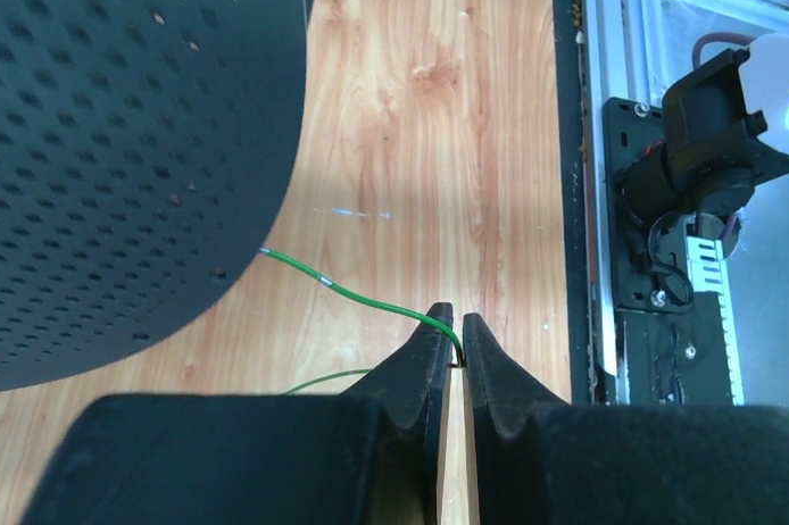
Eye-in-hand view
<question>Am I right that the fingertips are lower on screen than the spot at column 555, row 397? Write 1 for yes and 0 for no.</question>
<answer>0</answer>
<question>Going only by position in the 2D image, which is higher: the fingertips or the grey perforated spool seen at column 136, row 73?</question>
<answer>the grey perforated spool seen at column 136, row 73</answer>
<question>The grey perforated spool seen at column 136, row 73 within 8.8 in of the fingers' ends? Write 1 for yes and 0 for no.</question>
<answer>1</answer>
